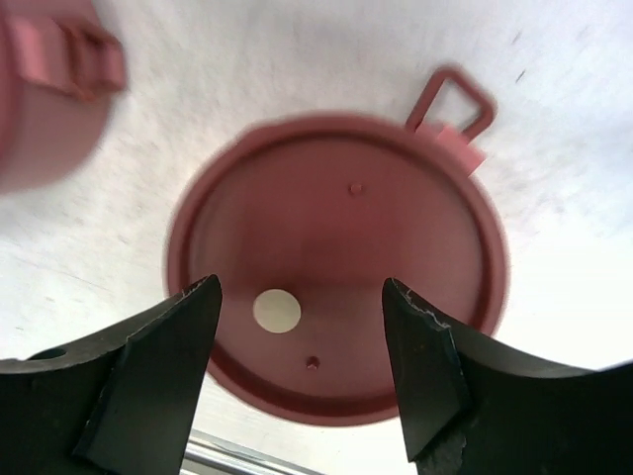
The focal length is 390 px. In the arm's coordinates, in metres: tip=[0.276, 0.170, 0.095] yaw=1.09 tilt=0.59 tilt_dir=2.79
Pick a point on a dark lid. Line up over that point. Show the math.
Dark lid: at (321, 207)
Going straight down, the gripper lands at: (307, 265)
Gap right in the picture ≈ 0.006 m
Gap up in the picture ≈ 0.027 m
Picture right, in the arm's axes = (cos(yaw), sin(yaw)) = (cos(1.09), sin(1.09)) = (0.462, 0.887)
Picture up, in the arm's axes = (-sin(yaw), cos(yaw)) = (-0.887, 0.462)
Move = gap right * picture right + gap up * picture up = 0.006 * (0.462, 0.887) + 0.027 * (-0.887, 0.462) = (-0.021, 0.018) m
Target = tip + move = (0.276, 0.170) + (-0.021, 0.018) = (0.255, 0.188) m
Distance to move = sqrt((-0.021)^2 + 0.018^2) = 0.028 m
Already lined up (within 0.02 m)? 0.028 >= 0.02, so no
